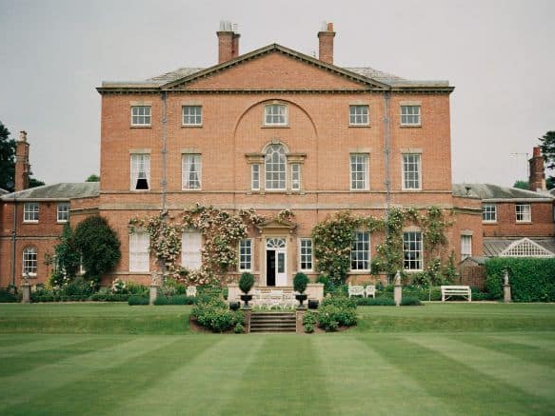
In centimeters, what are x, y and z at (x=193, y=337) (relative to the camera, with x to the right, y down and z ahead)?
(-255, 394, 2058)

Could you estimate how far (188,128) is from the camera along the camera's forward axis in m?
37.2

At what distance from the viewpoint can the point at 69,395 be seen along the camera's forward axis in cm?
1109

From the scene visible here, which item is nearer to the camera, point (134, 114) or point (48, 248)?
point (134, 114)

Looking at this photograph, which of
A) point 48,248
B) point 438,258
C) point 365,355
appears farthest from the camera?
point 48,248

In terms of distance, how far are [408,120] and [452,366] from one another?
83.4ft

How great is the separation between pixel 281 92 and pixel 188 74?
558 cm

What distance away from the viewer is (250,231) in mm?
36718

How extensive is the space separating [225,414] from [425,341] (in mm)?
9523

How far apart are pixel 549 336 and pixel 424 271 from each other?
17.4m

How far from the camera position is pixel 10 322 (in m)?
22.7

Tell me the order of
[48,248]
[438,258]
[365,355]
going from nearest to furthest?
[365,355] → [438,258] → [48,248]

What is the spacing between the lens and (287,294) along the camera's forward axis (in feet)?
87.7

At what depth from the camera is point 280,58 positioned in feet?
122

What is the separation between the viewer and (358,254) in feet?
120

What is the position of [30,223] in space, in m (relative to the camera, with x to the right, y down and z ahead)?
(-16.49, 1.02, 45.24)

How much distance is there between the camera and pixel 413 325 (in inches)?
880

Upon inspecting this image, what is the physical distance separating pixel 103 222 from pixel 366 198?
1436 centimetres

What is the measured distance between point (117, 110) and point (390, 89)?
15163 millimetres

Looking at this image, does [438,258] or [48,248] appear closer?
[438,258]

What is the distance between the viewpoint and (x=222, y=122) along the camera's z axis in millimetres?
37217

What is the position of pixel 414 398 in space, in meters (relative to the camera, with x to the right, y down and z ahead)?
(2.19, 3.04, 10.79)
